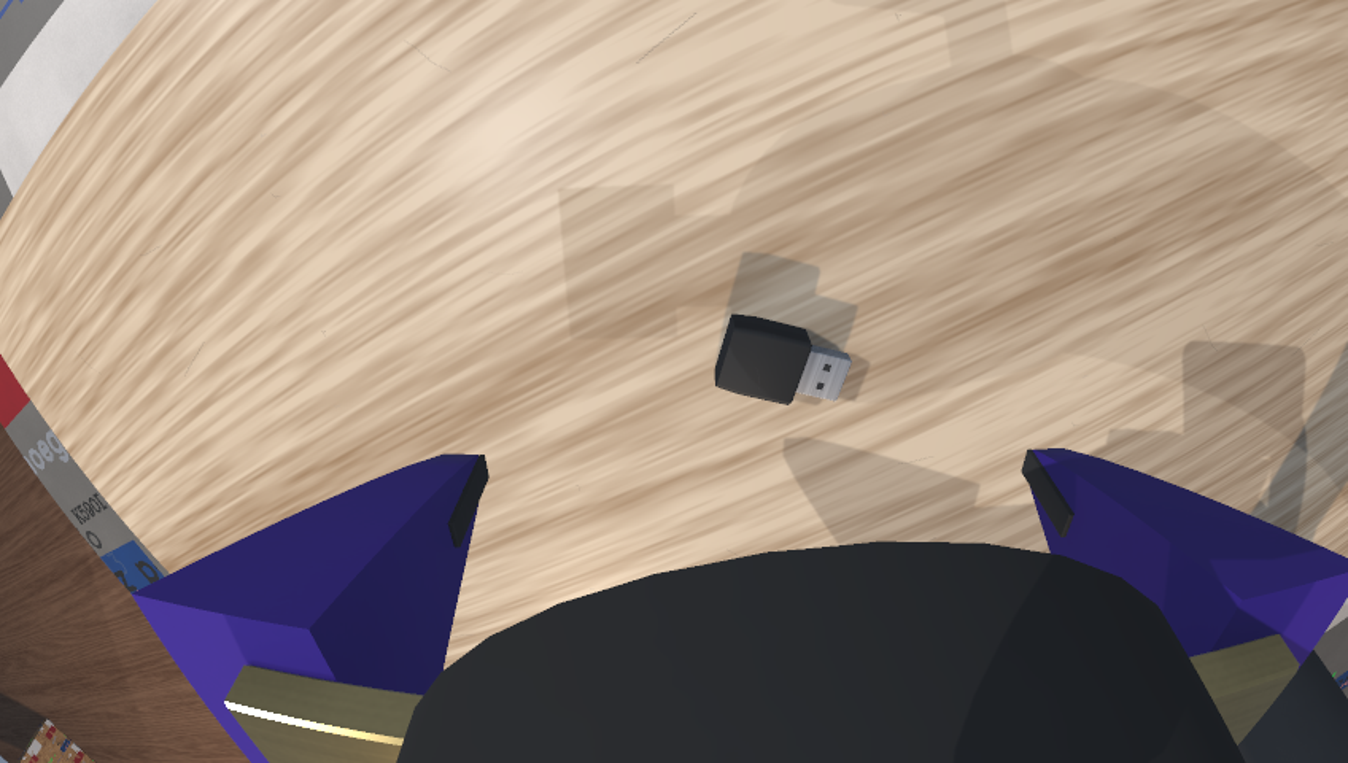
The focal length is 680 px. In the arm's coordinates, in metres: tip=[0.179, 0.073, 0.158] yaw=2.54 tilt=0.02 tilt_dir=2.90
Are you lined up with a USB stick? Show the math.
USB stick: at (778, 361)
Where the gripper would land: (734, 305)
Offset right in the image: about 0.010 m
Offset up in the image: about -0.011 m
Image right, in the arm's axes = (cos(yaw), sin(yaw)) = (cos(2.54), sin(2.54)) = (-0.824, 0.566)
Image up, in the arm's axes = (-sin(yaw), cos(yaw)) = (-0.566, -0.824)
Move = offset right * image right + offset up * image up = 0.010 * (-0.824, 0.566) + (-0.011) * (-0.566, -0.824) = (-0.002, 0.015) m
Target = tip + move = (0.179, 0.073) + (-0.002, 0.015) = (0.177, 0.088) m
Distance to move = sqrt((-0.002)^2 + 0.015^2) = 0.015 m
Lined up (within 0.02 m)? 0.015 < 0.02, so yes
